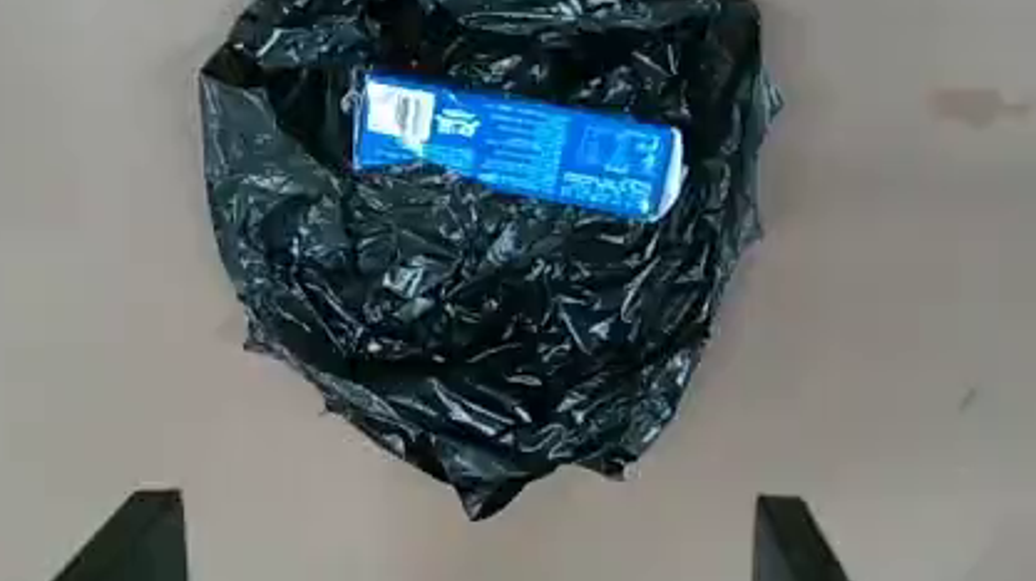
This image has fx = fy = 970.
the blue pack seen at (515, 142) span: 18.9 cm.
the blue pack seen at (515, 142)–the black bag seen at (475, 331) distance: 15.3 cm.
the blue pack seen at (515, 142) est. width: 5.3 cm.
